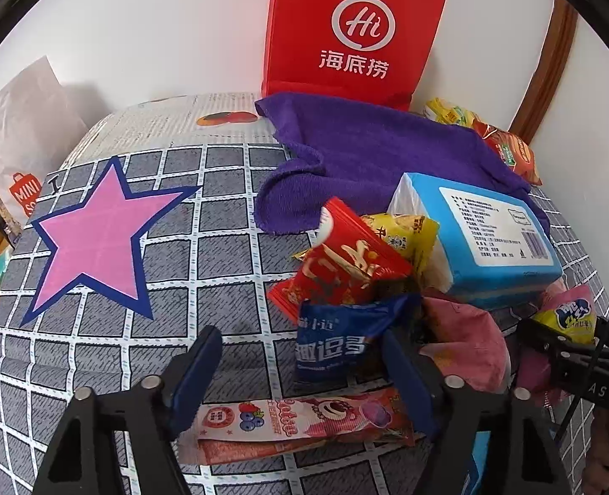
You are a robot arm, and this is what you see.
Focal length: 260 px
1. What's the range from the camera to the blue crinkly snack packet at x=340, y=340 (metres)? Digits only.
0.105
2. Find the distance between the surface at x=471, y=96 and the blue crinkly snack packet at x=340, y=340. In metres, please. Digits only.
0.646
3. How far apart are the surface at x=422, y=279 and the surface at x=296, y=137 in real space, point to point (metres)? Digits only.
0.155
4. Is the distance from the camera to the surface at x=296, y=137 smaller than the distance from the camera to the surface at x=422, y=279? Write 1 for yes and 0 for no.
0
